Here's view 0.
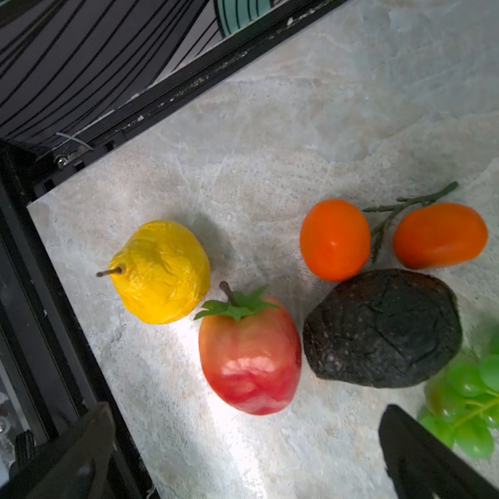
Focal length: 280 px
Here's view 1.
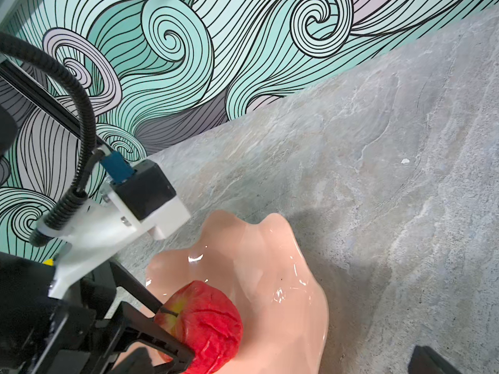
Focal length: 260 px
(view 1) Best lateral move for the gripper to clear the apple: right.
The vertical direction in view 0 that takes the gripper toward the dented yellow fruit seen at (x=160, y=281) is up.
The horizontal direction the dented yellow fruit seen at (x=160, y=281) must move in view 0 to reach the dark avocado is right.
